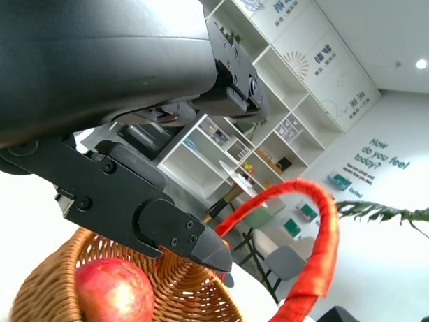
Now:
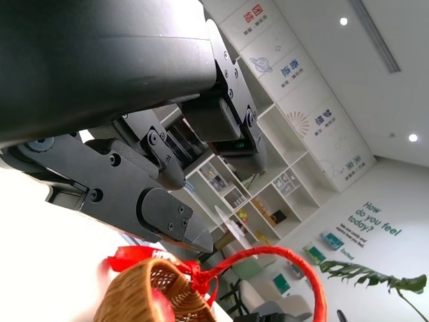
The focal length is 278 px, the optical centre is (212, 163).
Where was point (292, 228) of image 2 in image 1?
[298, 173]
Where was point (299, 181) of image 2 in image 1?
[302, 125]
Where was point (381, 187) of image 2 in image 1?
[387, 122]
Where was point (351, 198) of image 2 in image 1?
[356, 137]
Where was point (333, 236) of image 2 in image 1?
[340, 176]
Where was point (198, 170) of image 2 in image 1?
[198, 126]
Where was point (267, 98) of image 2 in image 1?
[262, 39]
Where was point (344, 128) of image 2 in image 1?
[345, 63]
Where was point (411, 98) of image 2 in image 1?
[421, 19]
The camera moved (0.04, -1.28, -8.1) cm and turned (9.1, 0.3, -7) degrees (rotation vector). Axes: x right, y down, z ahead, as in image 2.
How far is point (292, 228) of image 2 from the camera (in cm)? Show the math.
Same point in image 1: (298, 173)
Lens distortion: small
With the camera's turn undone = (298, 173) rotated by (-9.1, -0.3, 7) degrees = (294, 228)
Parallax in x = 294 - 292 = 2 px, too small to triangulate
Depth by eye ≈ 373.7 cm
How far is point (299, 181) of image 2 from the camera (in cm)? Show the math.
Same point in image 1: (302, 125)
Lens distortion: small
With the camera's turn undone = (302, 125) rotated by (-9.1, -0.3, 7) degrees = (301, 180)
Parallax in x = 301 - 299 = 2 px, too small to triangulate
Depth by eye ≈ 375.8 cm
